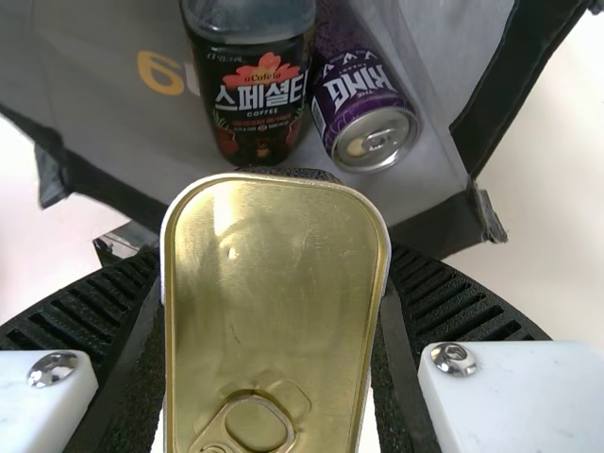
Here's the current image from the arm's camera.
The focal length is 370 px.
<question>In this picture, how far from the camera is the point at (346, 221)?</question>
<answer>9.4 cm or so.</answer>
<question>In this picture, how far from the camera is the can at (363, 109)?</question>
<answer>20.3 cm or so.</answer>
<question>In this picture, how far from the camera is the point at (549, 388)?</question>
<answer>5.7 cm or so.</answer>
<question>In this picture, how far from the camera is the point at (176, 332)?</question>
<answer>9.6 cm or so.</answer>
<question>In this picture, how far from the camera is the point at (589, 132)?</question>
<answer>28.2 cm or so.</answer>
